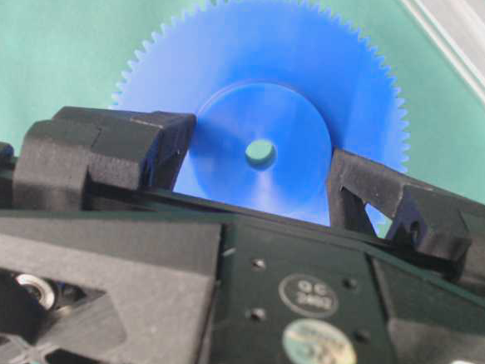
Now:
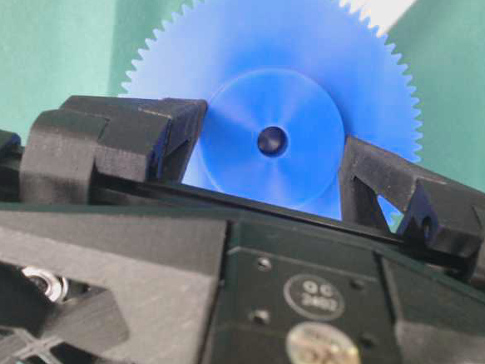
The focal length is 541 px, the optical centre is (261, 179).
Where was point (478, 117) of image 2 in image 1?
out of view
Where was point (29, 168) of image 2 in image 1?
moved
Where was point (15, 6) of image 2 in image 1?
out of view
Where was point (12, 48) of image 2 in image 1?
out of view
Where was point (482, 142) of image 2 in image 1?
out of view
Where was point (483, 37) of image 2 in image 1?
out of view
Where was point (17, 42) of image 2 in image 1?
out of view
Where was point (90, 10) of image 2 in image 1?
out of view
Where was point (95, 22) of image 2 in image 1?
out of view
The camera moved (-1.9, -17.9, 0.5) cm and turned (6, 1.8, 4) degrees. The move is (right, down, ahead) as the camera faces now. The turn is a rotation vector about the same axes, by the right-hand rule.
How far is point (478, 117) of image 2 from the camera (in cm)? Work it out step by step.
Match in image 1: out of view, so can't triangulate
Estimated depth ≈ 27.7 cm
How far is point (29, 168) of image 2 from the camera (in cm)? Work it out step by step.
Match in image 1: it moved, so can't triangulate
Estimated depth ≈ 12.1 cm
